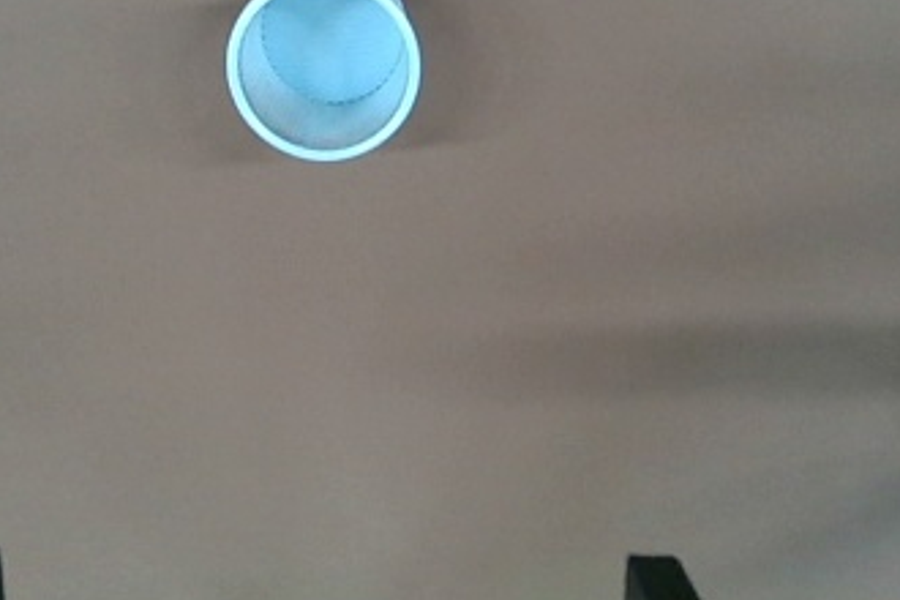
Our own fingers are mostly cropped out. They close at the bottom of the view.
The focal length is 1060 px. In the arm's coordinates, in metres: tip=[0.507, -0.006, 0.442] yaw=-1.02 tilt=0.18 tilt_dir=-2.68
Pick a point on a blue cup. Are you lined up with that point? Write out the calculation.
Blue cup: at (325, 58)
Where the gripper would land: (380, 74)
Gap right in the picture ≈ -0.030 m
Gap up in the picture ≈ 0.009 m
Picture right, in the arm's axes = (cos(yaw), sin(yaw)) = (cos(-1.02), sin(-1.02)) = (0.523, -0.852)
Picture up, in the arm's axes = (-sin(yaw), cos(yaw)) = (0.852, 0.523)
Move = gap right · picture right + gap up · picture up = -0.030 · (0.523, -0.852) + 0.009 · (0.852, 0.523) = (-0.008, 0.030) m
New position = tip + move = (0.507, -0.006) + (-0.008, 0.030) = (0.499, 0.024) m
Distance to move = √((-0.008)² + 0.030²) = 0.031 m
Lined up (within 0.02 m)? 0.031 ≥ 0.02, so no
